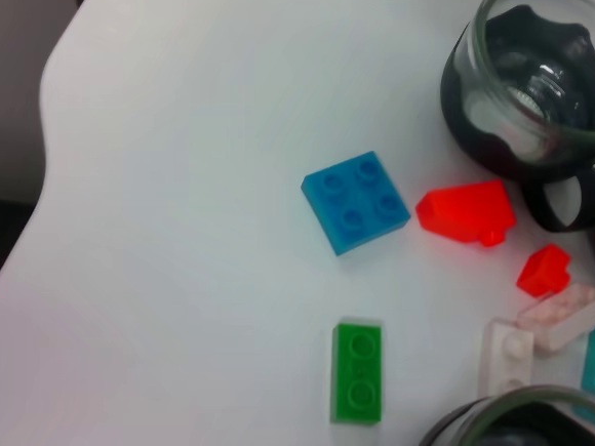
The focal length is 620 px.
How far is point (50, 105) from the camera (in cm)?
23.9
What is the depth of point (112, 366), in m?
0.205
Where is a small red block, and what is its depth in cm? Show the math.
Location: (544, 276)
Endpoints: (534, 296), (560, 249)
Apparent size = √((560 − 534)² + (296 − 249)²) = 54 px
True size ≈ 2.1 cm
Depth = focal length × true size ÷ apparent size = 620 × 2.1 ÷ 54 = 24.1 cm
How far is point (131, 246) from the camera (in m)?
0.222
